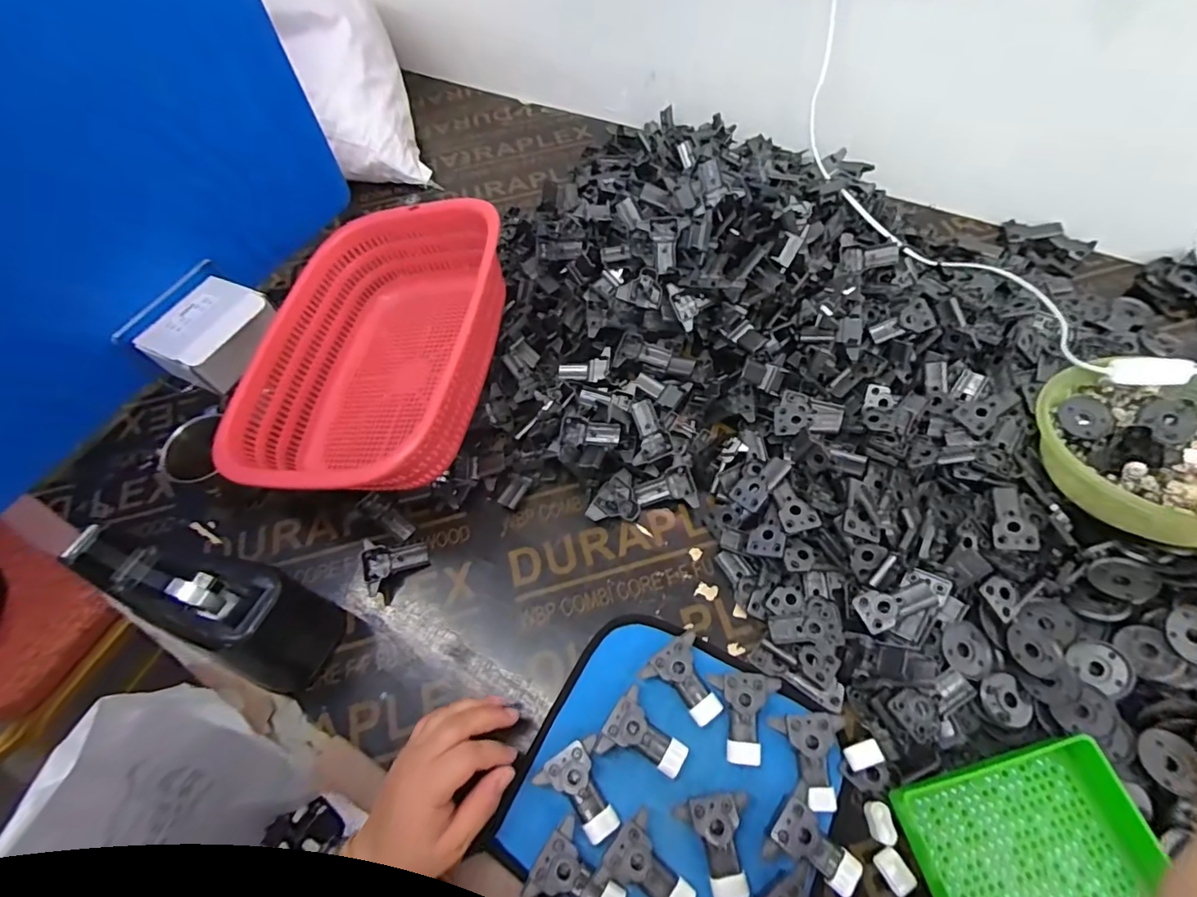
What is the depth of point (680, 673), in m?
0.437
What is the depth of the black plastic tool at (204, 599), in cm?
47.0
